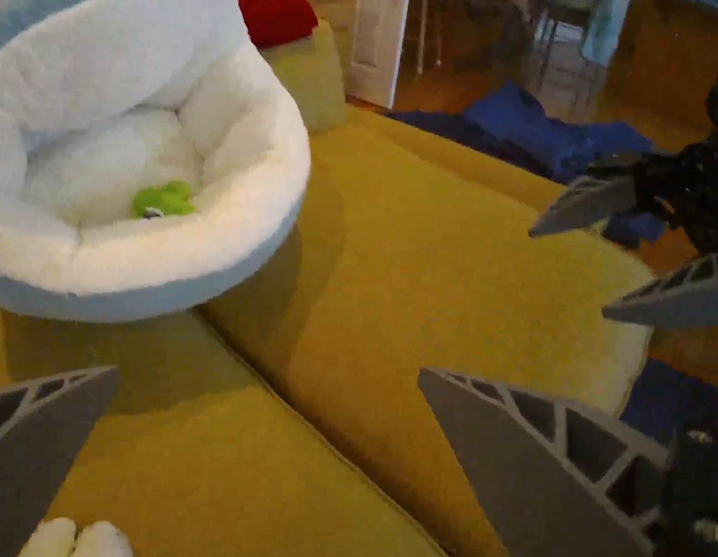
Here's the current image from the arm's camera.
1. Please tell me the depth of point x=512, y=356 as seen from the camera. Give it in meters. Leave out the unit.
0.547
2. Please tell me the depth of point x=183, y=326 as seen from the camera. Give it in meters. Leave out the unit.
0.515
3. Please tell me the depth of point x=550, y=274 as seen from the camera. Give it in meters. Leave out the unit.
0.668
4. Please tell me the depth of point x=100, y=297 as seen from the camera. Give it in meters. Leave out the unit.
0.353
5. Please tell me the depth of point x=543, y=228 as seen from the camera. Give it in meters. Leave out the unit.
0.307
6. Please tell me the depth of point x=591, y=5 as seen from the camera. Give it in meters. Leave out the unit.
2.641
